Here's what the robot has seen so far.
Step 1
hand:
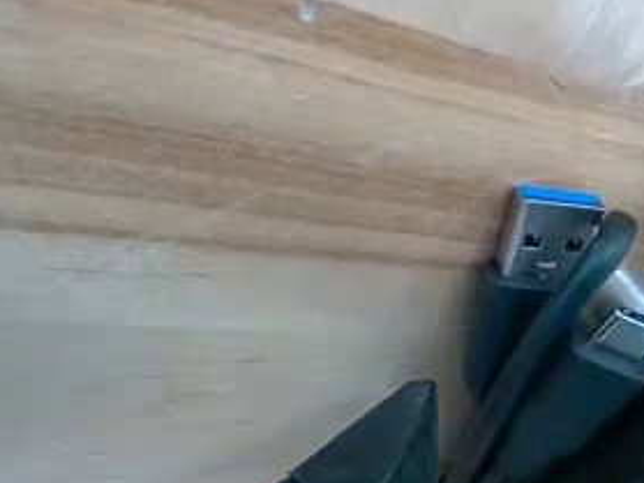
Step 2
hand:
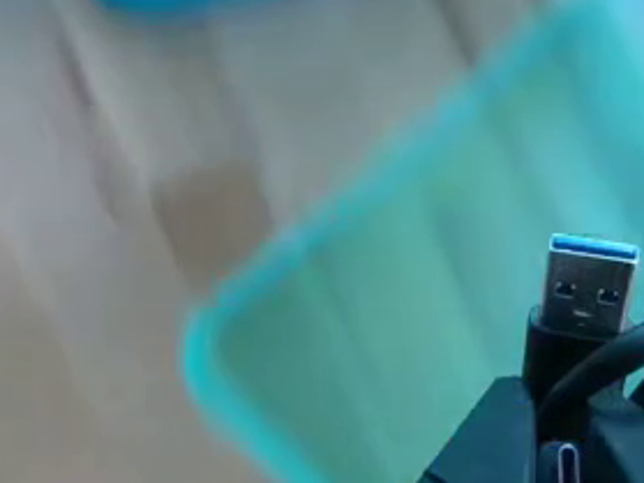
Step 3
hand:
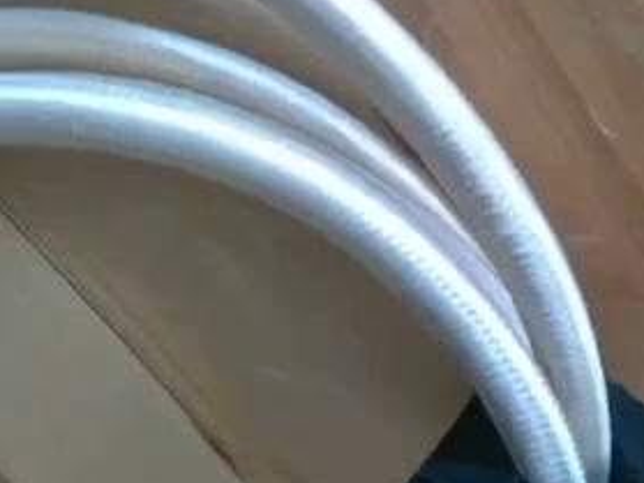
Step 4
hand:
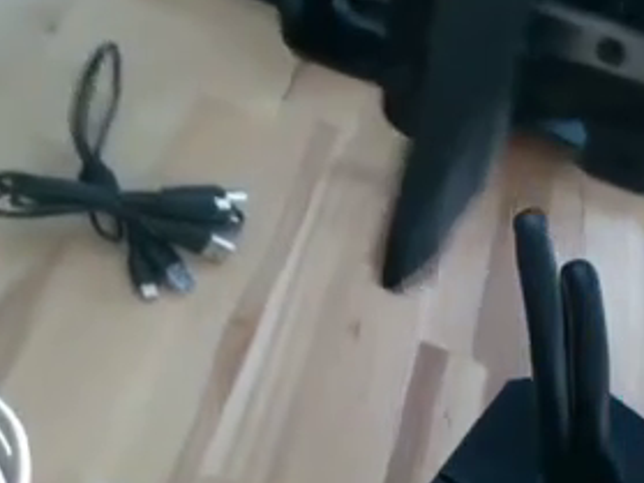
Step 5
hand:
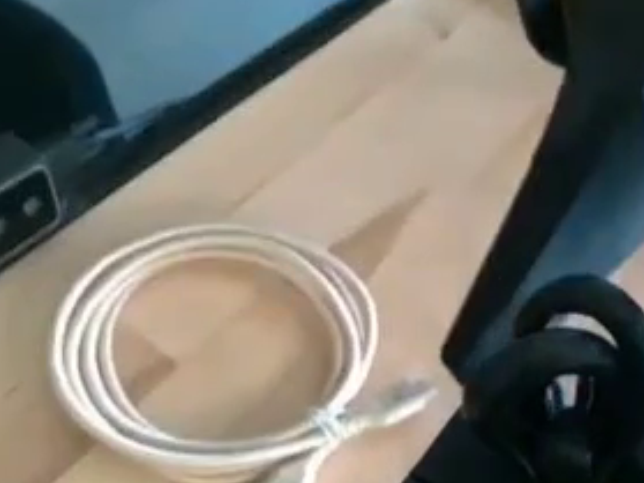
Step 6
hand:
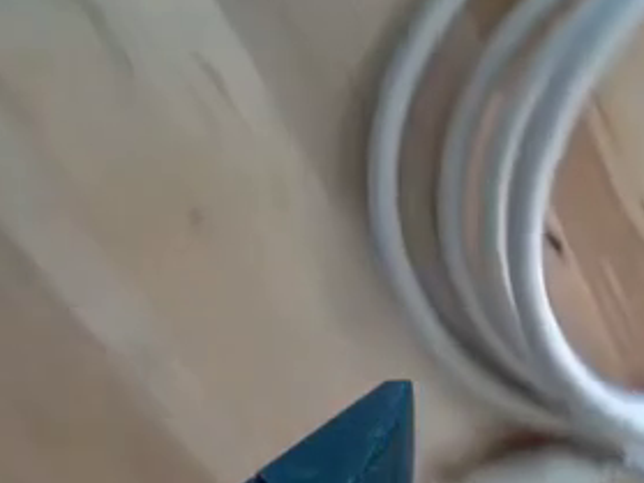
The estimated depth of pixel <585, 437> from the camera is 0.186 m.
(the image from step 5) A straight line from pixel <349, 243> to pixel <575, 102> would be 0.329 m long.
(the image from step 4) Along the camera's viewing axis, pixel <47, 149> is 0.453 m out.
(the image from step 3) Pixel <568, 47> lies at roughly 0.078 m from the camera.
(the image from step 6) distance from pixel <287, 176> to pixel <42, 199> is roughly 0.049 m
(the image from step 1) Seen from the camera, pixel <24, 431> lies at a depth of 0.100 m.
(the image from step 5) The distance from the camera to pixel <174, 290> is 0.413 m.
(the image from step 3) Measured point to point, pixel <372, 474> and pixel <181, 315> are 0.034 m apart.
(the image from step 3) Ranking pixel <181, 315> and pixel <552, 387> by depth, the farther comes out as pixel <181, 315>.
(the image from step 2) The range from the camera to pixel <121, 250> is 0.279 m.
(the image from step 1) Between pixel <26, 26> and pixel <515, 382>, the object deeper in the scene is pixel <515, 382>.
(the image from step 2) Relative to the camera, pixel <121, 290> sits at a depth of 0.278 m.
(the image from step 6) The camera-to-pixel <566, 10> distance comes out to 0.145 m.
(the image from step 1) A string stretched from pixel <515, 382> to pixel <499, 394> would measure 0.003 m.
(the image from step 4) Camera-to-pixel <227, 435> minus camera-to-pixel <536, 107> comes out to 0.210 m.
